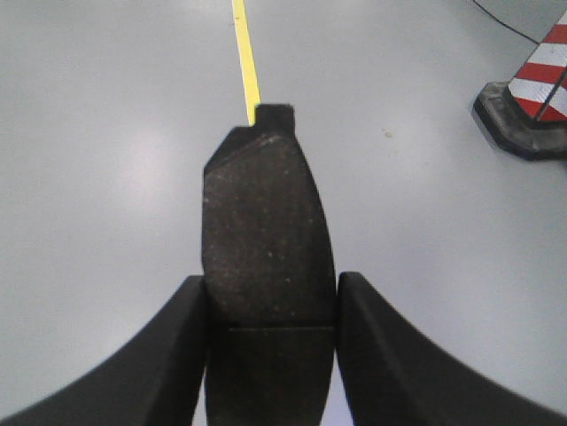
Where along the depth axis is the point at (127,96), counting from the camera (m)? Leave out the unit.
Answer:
1.51
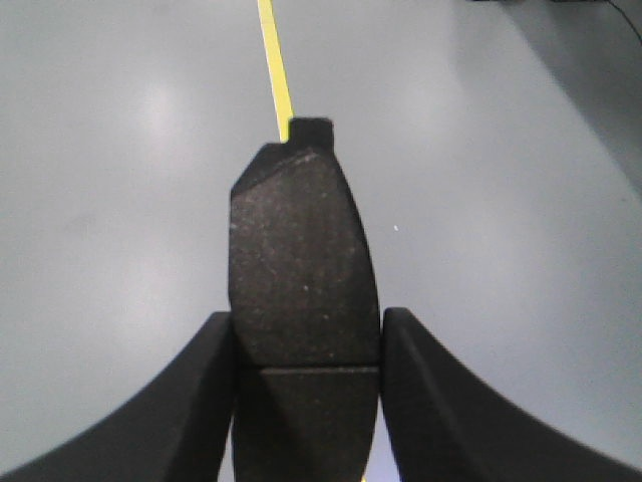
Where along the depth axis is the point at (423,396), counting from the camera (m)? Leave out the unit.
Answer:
0.08
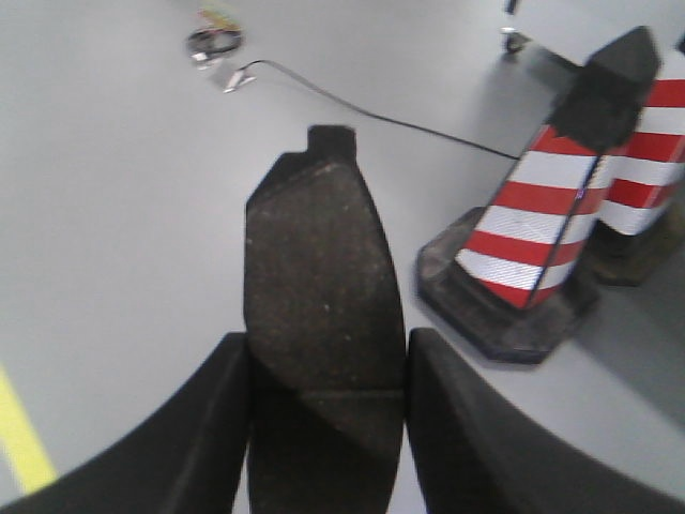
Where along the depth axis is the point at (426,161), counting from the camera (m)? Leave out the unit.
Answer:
1.67
